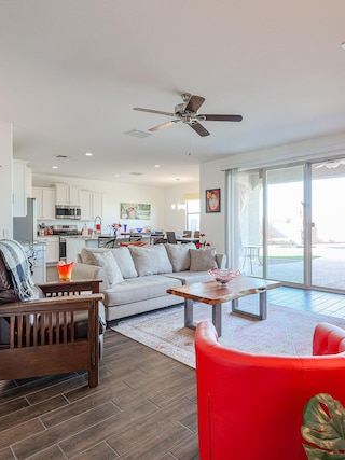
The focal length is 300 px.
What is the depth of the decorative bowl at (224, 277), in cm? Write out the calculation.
Edges: (208, 273), (240, 274)
Real size ≈ 38.1 cm
Apparent size = √((240 - 208)² + (274 - 273)²) = 32 px
Depth = focal length · real size / apparent size = 300 · 38.1 / 32 = 357.2 cm
